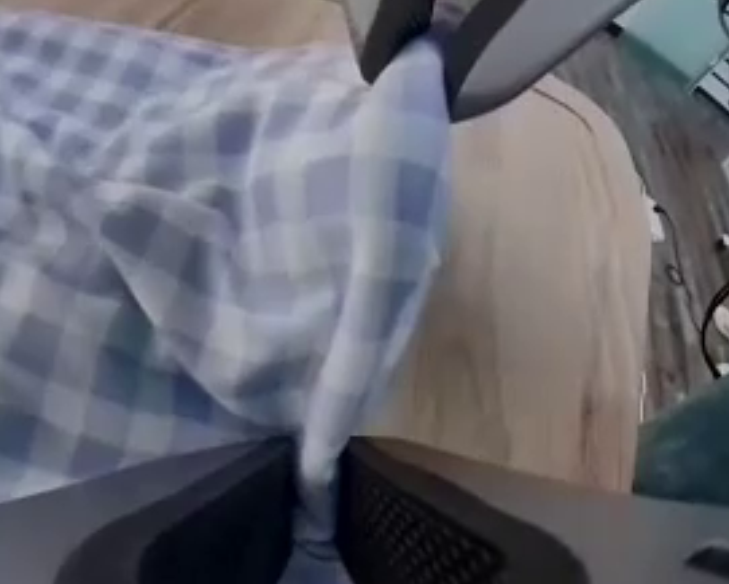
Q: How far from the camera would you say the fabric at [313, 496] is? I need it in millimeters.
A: 109 mm.
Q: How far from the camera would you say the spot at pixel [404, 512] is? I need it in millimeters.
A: 81 mm.
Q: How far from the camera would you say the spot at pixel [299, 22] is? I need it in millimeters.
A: 194 mm.
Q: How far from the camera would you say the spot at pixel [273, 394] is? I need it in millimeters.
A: 114 mm.
